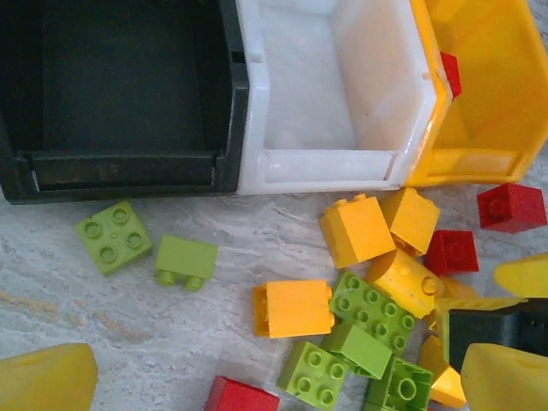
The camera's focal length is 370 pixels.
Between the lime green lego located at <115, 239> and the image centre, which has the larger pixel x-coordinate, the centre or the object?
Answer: the centre
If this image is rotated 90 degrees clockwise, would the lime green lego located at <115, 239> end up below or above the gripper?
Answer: above
